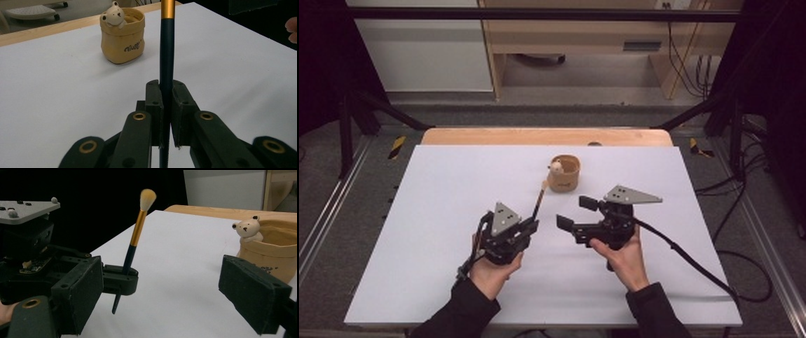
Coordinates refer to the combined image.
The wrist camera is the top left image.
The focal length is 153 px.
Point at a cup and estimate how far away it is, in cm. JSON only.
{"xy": [121, 38], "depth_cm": 25.2}
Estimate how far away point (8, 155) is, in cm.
17.3
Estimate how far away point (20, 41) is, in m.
0.351
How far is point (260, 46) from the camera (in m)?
0.362
